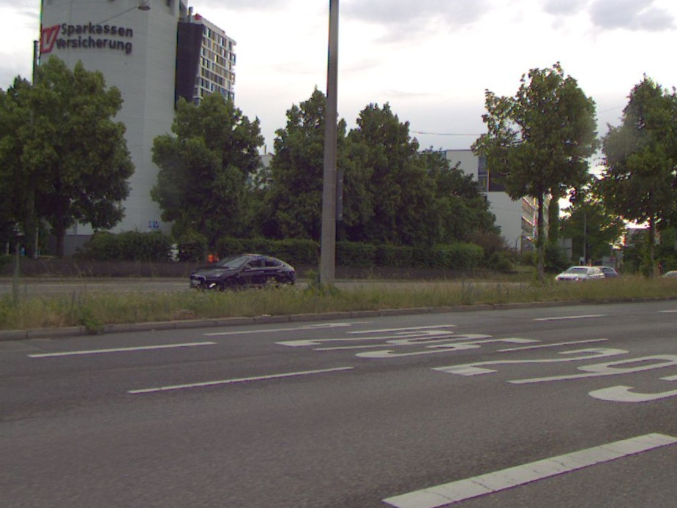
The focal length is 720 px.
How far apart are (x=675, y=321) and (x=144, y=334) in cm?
1158

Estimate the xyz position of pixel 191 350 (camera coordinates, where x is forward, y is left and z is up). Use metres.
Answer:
(10.61, 2.20, -1.38)

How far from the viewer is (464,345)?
1158cm

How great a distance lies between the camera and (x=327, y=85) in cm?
1981

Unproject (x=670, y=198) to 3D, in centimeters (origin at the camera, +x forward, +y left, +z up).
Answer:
(3578, -1566, 256)

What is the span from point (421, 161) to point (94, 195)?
28.8 metres

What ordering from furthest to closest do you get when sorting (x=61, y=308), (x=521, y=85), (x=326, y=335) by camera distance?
(x=521, y=85), (x=61, y=308), (x=326, y=335)

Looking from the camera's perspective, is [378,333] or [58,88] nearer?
[378,333]

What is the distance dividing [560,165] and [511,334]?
15.8 meters

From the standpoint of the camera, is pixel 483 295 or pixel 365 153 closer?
pixel 483 295

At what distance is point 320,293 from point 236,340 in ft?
23.9

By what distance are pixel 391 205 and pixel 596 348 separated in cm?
4555

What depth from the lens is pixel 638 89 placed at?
3592cm

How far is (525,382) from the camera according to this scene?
27.4ft

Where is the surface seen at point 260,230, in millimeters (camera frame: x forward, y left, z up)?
(52648, 5806, 1638)

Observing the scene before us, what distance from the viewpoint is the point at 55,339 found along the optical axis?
12004mm

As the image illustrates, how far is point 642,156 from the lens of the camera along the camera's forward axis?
109ft

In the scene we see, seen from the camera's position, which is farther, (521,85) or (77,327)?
(521,85)

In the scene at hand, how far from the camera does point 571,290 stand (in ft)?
86.0

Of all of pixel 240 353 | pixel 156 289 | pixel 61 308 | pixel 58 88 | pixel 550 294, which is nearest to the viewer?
pixel 240 353

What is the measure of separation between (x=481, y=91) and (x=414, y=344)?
18.9 meters

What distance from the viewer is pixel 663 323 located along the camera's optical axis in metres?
16.3

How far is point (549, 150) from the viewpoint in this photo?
2625 cm
